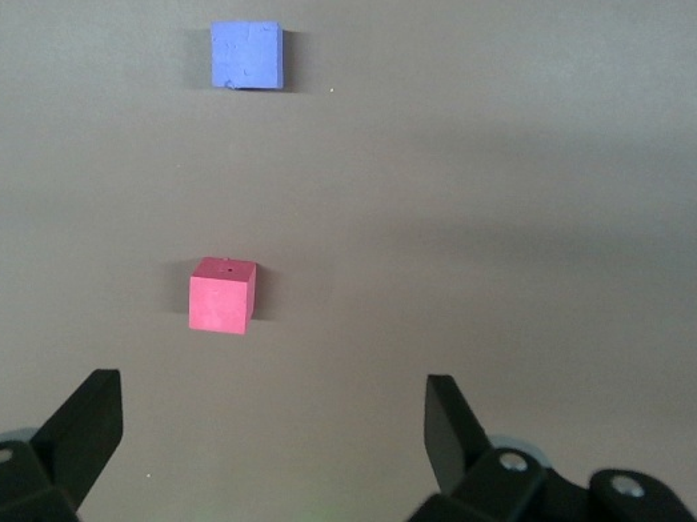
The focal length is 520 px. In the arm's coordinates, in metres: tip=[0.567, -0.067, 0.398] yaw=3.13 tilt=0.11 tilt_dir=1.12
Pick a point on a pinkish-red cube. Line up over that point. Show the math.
Pinkish-red cube: at (220, 281)
Going straight down, the gripper lands at: (315, 194)
Offset right in the image ≈ -0.097 m
Offset up in the image ≈ -0.081 m
Image right, in the arm's axes = (cos(yaw), sin(yaw)) = (cos(3.13), sin(3.13)) = (-1.000, 0.012)
Image up, in the arm's axes = (-sin(yaw), cos(yaw)) = (-0.012, -1.000)
Move = offset right × image right + offset up × image up = -0.097 × (-1.000, 0.012) + (-0.081) × (-0.012, -1.000) = (0.098, 0.080) m
Target = tip + move = (0.567, -0.067) + (0.098, 0.080) = (0.665, 0.013) m
Length of the move = √(0.098² + 0.080²) = 0.127 m
Lined up before moving (within 0.02 m)? 0.127 ≥ 0.02, so no
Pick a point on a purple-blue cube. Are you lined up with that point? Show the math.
Purple-blue cube: at (244, 48)
Going straight down, the gripper lands at: (315, 194)
Offset right in the image ≈ -0.062 m
Offset up in the image ≈ 0.146 m
Image right, in the arm's axes = (cos(yaw), sin(yaw)) = (cos(3.13), sin(3.13)) = (-1.000, 0.012)
Image up, in the arm's axes = (-sin(yaw), cos(yaw)) = (-0.012, -1.000)
Move = offset right × image right + offset up × image up = -0.062 × (-1.000, 0.012) + 0.146 × (-0.012, -1.000) = (0.060, -0.147) m
Target = tip + move = (0.567, -0.067) + (0.060, -0.147) = (0.627, -0.214) m
Length of the move = √(0.060² + (-0.147)²) = 0.159 m
Lined up (within 0.02 m)? 0.159 ≥ 0.02, so no
